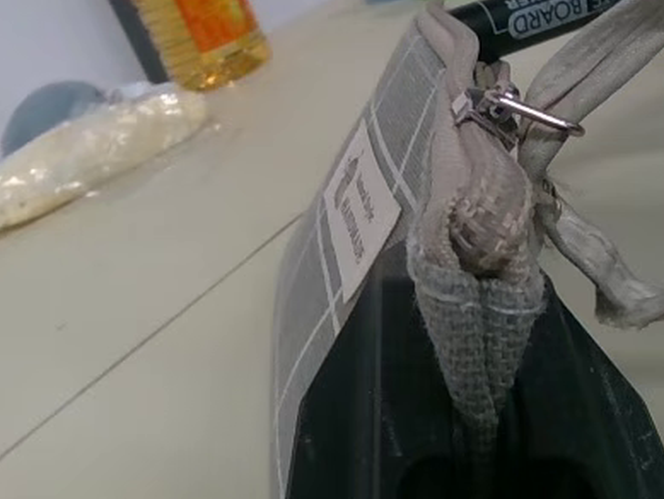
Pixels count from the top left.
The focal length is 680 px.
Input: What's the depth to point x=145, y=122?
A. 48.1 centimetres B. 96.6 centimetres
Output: A
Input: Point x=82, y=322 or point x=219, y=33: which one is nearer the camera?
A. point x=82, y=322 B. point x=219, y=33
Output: A
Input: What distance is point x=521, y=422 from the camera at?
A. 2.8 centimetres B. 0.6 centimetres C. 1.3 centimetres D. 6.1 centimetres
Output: D
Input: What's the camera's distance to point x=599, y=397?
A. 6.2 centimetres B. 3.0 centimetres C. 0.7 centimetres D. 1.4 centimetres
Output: A
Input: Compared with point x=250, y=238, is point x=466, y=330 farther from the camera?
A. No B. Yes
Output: A
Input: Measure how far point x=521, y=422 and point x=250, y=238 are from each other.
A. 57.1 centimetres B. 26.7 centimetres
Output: B
